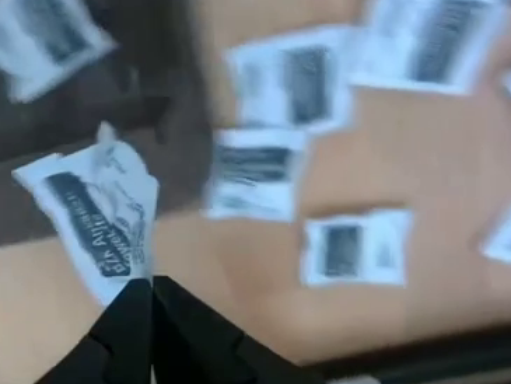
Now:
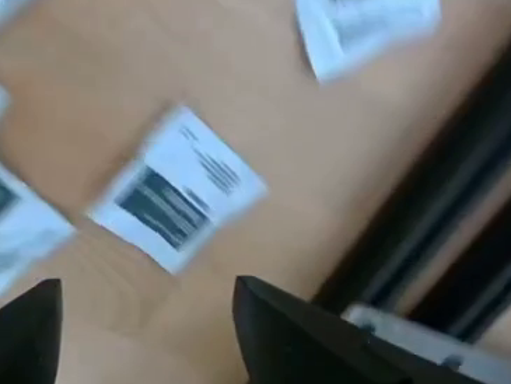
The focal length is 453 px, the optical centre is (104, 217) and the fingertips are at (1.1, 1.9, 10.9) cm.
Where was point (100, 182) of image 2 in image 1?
[329, 210]
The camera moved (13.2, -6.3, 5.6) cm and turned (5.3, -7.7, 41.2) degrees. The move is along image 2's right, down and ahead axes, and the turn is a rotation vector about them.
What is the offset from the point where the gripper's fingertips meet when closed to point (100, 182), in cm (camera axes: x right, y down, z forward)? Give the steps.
Match in image 1: (329, 210)
Lens distortion: small
With the camera's turn undone = (329, 210) rotated by (-5.3, 7.7, -41.2) degrees = (351, 72)
Disparity in x = 351 - 100 = 251 px
Pixels from centre = 351 - 104 = 247 px
Depth = (focal length * move right - pixels from centre * move ahead) / disparity = (453 * 13.2 - 247 * 5.6) / 251 = (5979.6 - 1383.2) / 251 = 4596.4 / 251 = 18.3 cm
Right of the camera = (x - centre x) * depth / focal length = (100 - 104) * 18.3 / 453 = -0.2 cm
Down from the camera = (y - centre y) * depth / focal length = (182 - 217) * 18.3 / 453 = -1.4 cm
From the fingertips = (right, down, depth) - fingertips = (-0.2, -1.4, 18.3) - (1.1, 1.9, 10.9) = (-1.3, -3.3, 7.4) cm
Would the fingertips close on that exact spot? no
